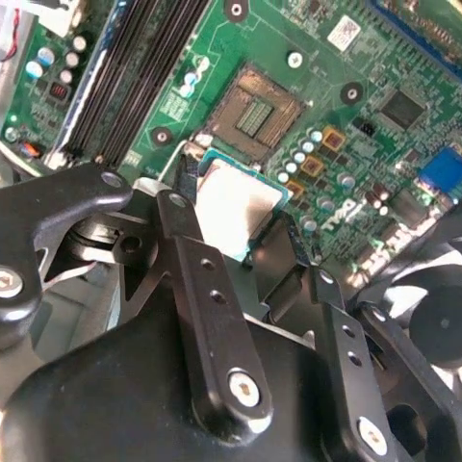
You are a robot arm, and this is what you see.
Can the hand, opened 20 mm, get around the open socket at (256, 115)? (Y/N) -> N
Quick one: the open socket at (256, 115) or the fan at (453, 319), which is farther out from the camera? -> the open socket
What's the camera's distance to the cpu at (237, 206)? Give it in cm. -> 15.1 cm
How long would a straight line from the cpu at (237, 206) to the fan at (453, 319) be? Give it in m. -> 0.103 m
